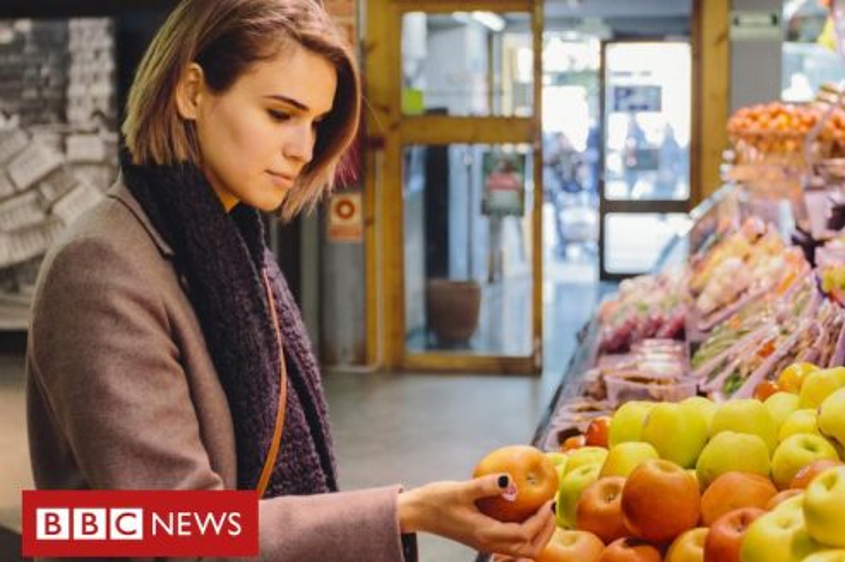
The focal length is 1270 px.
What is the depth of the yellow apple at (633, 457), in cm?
216.4
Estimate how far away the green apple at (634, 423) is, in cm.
238.9
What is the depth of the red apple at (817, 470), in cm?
192.4
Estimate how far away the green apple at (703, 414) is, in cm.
228.7
